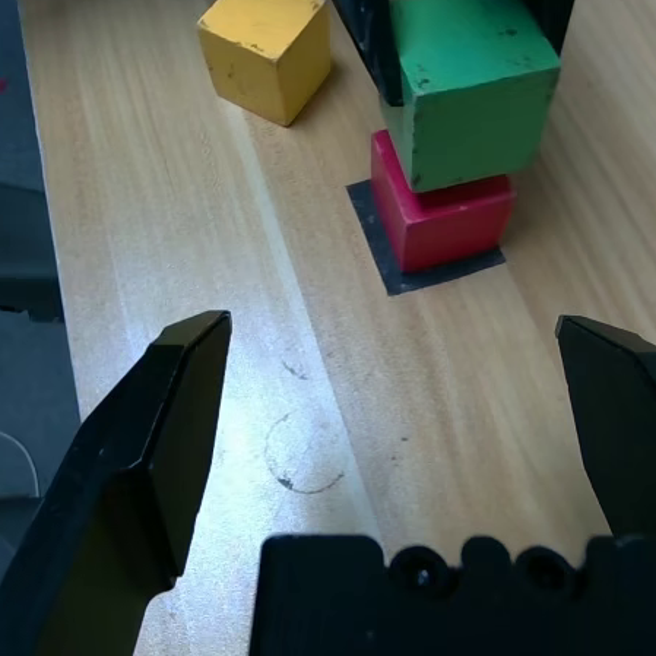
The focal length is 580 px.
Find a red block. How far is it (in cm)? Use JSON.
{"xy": [439, 222], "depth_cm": 20.0}
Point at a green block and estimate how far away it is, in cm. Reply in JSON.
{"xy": [469, 85], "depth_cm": 15.5}
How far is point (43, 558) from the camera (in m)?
0.066
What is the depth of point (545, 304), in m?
0.224
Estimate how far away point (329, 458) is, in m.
0.203
